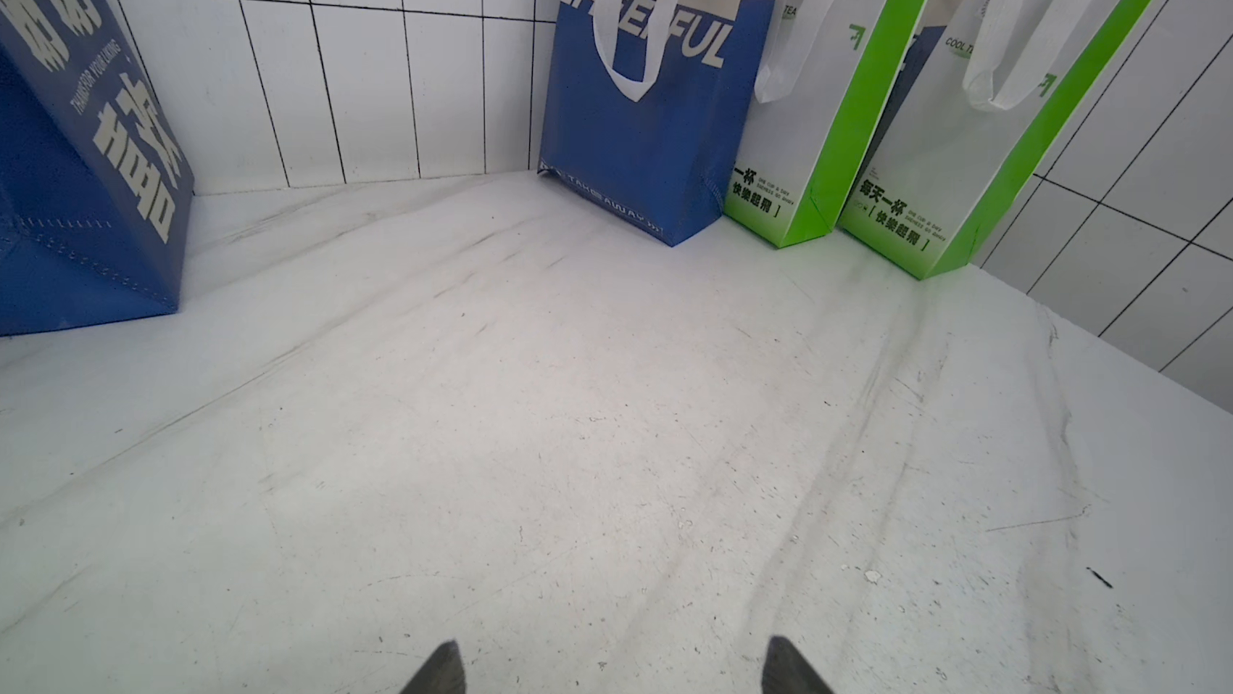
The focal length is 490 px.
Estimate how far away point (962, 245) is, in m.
0.514
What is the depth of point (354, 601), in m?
0.209
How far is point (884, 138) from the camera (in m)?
0.523
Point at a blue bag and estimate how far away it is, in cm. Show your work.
Pixel: (640, 139)
Endpoints: (553, 50), (749, 100)
Size in pixels = √((749 − 553)² + (100 − 50)²) = 202 px
Actual size ≈ 19.0 cm
Distance = focal length × actual size ÷ size in pixels = 490 × 19.0 ÷ 202 = 46.1 cm
